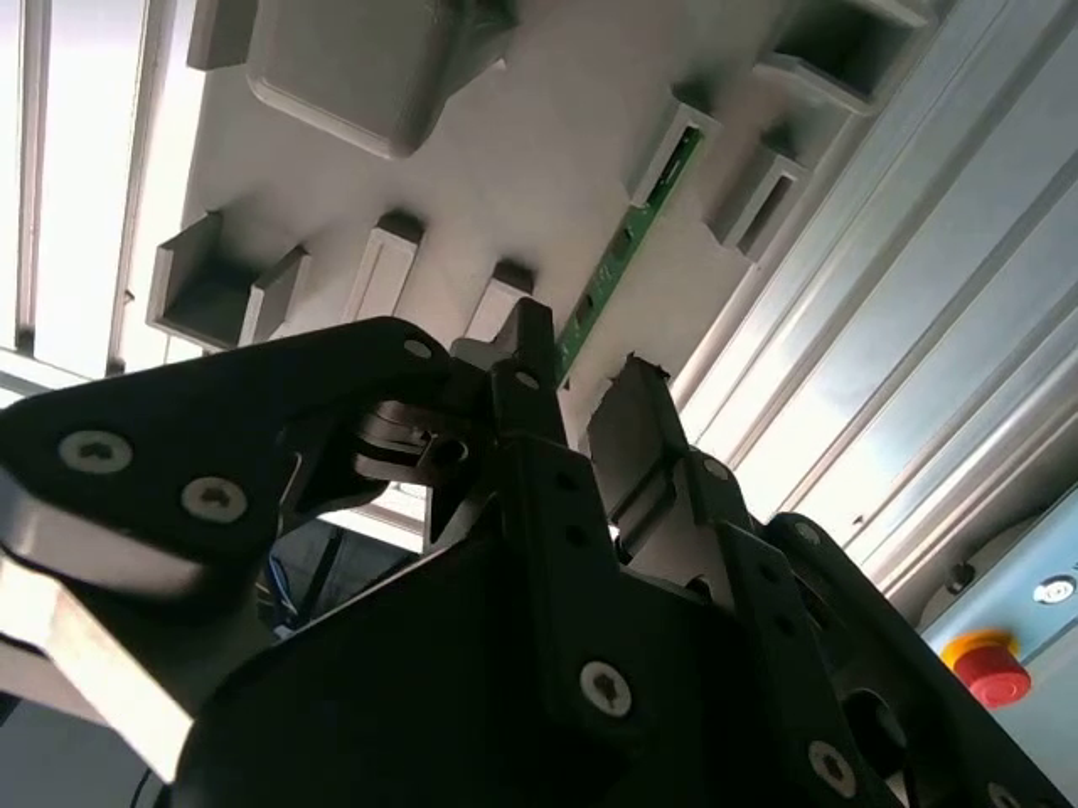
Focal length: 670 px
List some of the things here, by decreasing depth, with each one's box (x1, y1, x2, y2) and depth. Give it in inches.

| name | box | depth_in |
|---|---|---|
| red emergency stop button | [942, 630, 1033, 709] | 12.0 |
| green RAM stick | [558, 126, 704, 382] | 9.3 |

